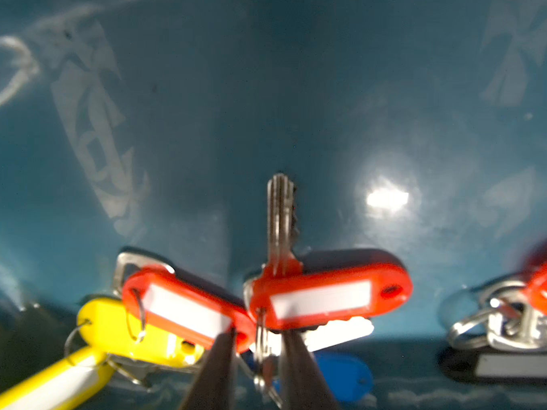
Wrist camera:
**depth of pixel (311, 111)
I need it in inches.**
2.4 in

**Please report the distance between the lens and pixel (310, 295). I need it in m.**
0.082 m

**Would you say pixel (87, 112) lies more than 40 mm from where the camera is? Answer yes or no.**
yes

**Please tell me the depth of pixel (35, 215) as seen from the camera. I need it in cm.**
7.6 cm

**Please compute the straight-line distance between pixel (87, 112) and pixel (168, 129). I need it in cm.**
2.0 cm

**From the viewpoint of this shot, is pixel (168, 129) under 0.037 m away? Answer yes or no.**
no

